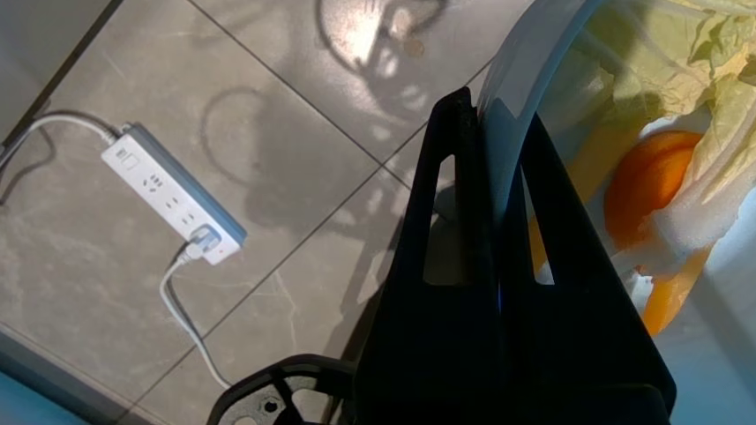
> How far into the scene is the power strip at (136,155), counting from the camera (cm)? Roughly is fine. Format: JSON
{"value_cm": 73}
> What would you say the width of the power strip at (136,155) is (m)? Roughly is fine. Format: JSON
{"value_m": 0.07}
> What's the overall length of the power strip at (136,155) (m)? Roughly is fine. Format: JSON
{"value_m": 0.21}
